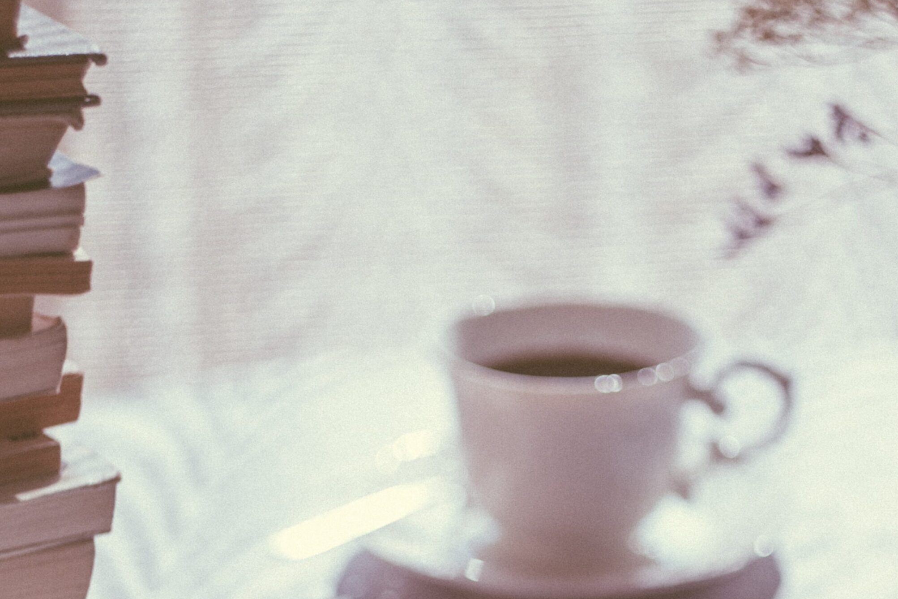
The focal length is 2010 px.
A grasp on the white coffee cup requires a jaw opening of about 91mm.
Measured point to point, the ceramic mug rim at (580, 383) and the white coffee cup at (581, 423) are 19mm apart.
From where the picture was taken, the white coffee cup is about 657mm away.
The camera is separated from the ceramic mug rim by 671mm.
